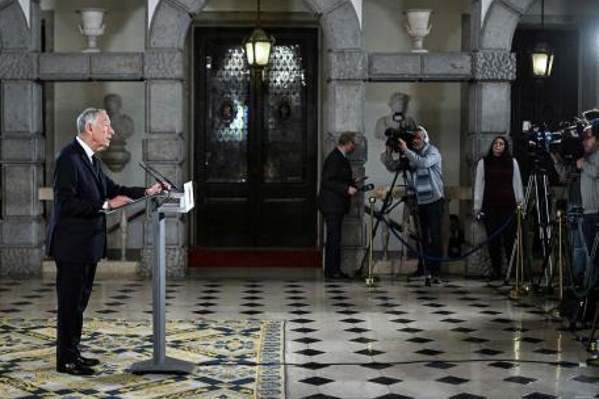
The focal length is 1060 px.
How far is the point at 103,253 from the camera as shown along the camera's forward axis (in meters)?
6.66

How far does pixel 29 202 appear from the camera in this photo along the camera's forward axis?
11732 millimetres

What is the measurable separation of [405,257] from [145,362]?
5.71 m

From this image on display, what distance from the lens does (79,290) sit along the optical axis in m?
6.51

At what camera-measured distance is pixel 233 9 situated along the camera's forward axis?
14.1 meters

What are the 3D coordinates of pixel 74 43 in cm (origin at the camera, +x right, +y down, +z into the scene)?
(-304, -210, 1423)

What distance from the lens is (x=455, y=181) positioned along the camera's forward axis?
14.4 meters

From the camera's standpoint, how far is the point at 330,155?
11.4 m

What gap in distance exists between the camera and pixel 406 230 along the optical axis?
11.9 metres

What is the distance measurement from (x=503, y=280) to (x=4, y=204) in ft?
18.1

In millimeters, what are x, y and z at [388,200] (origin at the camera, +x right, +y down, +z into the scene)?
(959, 7, 11440)

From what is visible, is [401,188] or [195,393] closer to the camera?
[195,393]

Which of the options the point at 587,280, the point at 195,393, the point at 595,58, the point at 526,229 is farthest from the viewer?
the point at 595,58

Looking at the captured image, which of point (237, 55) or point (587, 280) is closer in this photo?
point (587, 280)

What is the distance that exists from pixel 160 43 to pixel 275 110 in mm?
3123

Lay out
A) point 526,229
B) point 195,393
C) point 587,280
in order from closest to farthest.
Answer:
1. point 195,393
2. point 587,280
3. point 526,229

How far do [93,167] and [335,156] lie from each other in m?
5.05

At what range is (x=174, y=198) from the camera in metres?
6.58

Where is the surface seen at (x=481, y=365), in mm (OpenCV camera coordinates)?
(1218, 1112, 7111)

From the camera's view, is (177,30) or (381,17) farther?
(381,17)

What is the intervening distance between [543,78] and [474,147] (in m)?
2.85

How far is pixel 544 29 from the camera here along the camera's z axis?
14212mm

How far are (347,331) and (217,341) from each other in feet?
3.68
